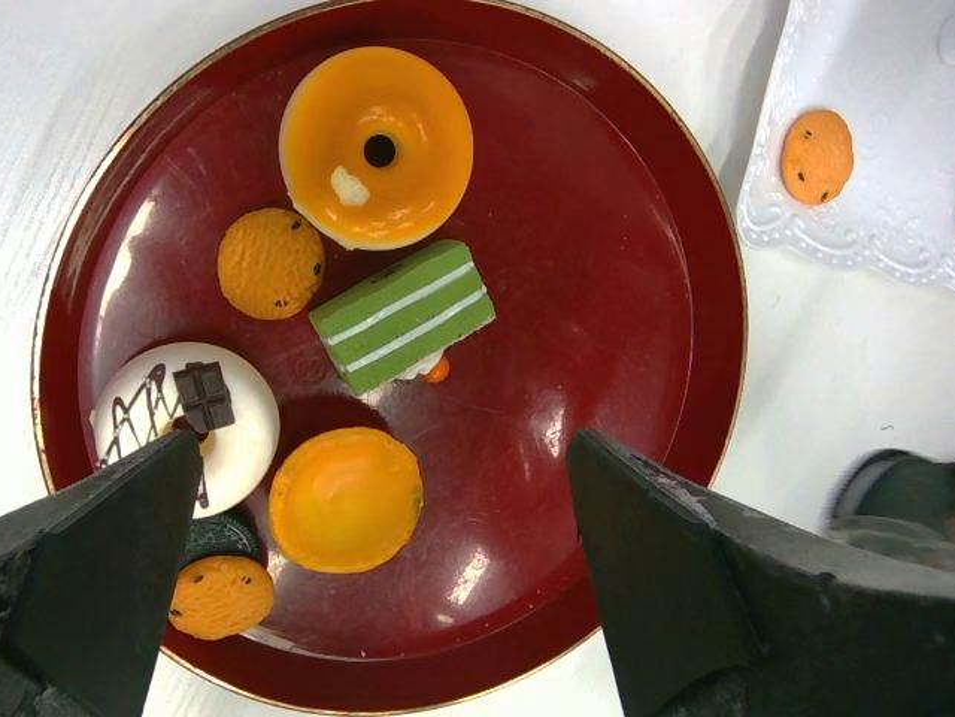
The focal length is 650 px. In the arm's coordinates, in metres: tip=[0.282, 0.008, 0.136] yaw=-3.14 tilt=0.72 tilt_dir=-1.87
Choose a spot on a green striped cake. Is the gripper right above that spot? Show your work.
Green striped cake: at (387, 327)
Spot straight below the gripper: (310, 348)
Offset right in the picture: about 0.025 m
Offset up in the picture: about 0.011 m
Picture right, in the arm's axes = (cos(yaw), sin(yaw)) = (cos(-3.14), sin(-3.14)) = (-1.000, -0.002)
Picture up, in the arm's axes = (-sin(yaw), cos(yaw)) = (0.002, -1.000)
Move = offset right * picture right + offset up * picture up = 0.025 * (-1.000, -0.002) + 0.011 * (0.002, -1.000) = (-0.025, -0.011) m
Target = tip + move = (0.282, 0.008) + (-0.025, -0.011) = (0.257, -0.003) m
Distance to move = sqrt((-0.025)^2 + (-0.011)^2) = 0.027 m
Lined up (within 0.02 m)? 0.027 >= 0.02, so no
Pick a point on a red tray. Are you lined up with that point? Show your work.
Red tray: at (593, 224)
Spot straight below the gripper: (310, 348)
Offset right in the picture: about 0.128 m
Offset up in the picture: about 0.049 m
Picture right, in the arm's axes = (cos(yaw), sin(yaw)) = (cos(-3.14), sin(-3.14)) = (-1.000, -0.002)
Picture up, in the arm's axes = (-sin(yaw), cos(yaw)) = (0.002, -1.000)
Move = offset right * picture right + offset up * picture up = 0.128 * (-1.000, -0.002) + 0.049 * (0.002, -1.000) = (-0.128, -0.049) m
Target = tip + move = (0.282, 0.008) + (-0.128, -0.049) = (0.154, -0.041) m
Distance to move = sqrt((-0.128)^2 + (-0.049)^2) = 0.137 m
Lined up (within 0.02 m)? 0.137 >= 0.02, so no
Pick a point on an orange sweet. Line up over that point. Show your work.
Orange sweet: at (373, 130)
Spot straight below the gripper: (310, 348)
Offset right in the picture: about 0.020 m
Offset up in the picture: about 0.081 m
Picture right, in the arm's axes = (cos(yaw), sin(yaw)) = (cos(-3.14), sin(-3.14)) = (-1.000, -0.002)
Picture up, in the arm's axes = (-sin(yaw), cos(yaw)) = (0.002, -1.000)
Move = offset right * picture right + offset up * picture up = 0.020 * (-1.000, -0.002) + 0.081 * (0.002, -1.000) = (-0.020, -0.081) m
Target = tip + move = (0.282, 0.008) + (-0.020, -0.081) = (0.262, -0.073) m
Distance to move = sqrt((-0.020)^2 + (-0.081)^2) = 0.083 m
Lined up to begin with (within 0.02 m)? 0.083 >= 0.02, so no
